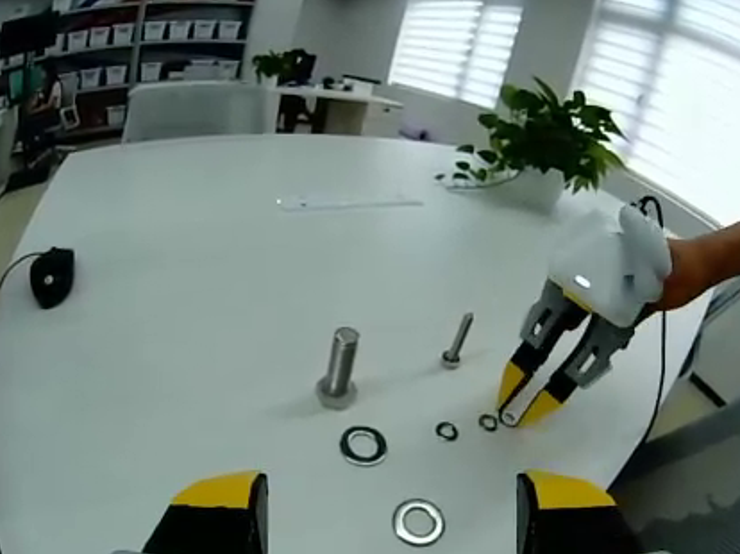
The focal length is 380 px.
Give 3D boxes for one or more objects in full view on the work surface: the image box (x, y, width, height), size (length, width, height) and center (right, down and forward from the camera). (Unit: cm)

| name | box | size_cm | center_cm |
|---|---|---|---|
| large metal bolt | [316, 327, 43, 82] | [2.7, 1.6, 6.7] | [-2.3, 7.2, 28.3] |

